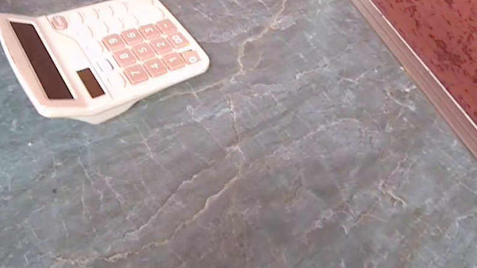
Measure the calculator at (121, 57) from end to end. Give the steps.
Actual span ≈ 14.8 cm
Edge pixels: (15, 73), (200, 46)
Apparent span = sqrt((200 - 15)^2 + (73 - 46)^2) = 187 px
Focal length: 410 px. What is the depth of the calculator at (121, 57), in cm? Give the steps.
Depth = focal length * actual span / apparent span = 410 * 14.8 / 187 = 32.4 cm
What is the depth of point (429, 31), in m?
0.444
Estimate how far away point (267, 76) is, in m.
0.368
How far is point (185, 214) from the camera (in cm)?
28.0
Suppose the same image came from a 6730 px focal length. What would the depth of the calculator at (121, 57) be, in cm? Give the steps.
Depth = focal length * actual span / apparent span = 6730 * 14.8 / 187 = 532.6 cm
